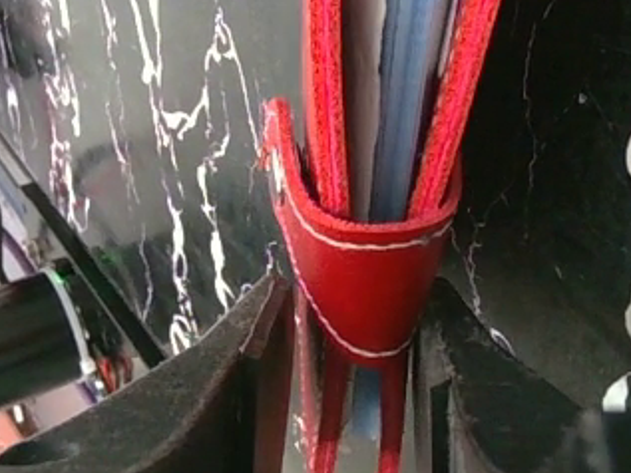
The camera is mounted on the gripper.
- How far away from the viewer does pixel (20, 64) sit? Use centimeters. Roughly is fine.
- Approximately 45 centimeters.
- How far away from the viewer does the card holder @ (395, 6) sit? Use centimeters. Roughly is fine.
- Approximately 11 centimeters.
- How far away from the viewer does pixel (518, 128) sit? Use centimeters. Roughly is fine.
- Approximately 15 centimeters.
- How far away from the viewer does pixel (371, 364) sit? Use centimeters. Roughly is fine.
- Approximately 14 centimeters.
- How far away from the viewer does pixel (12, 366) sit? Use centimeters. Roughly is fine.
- Approximately 44 centimeters.
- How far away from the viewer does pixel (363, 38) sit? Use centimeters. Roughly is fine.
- Approximately 12 centimeters.
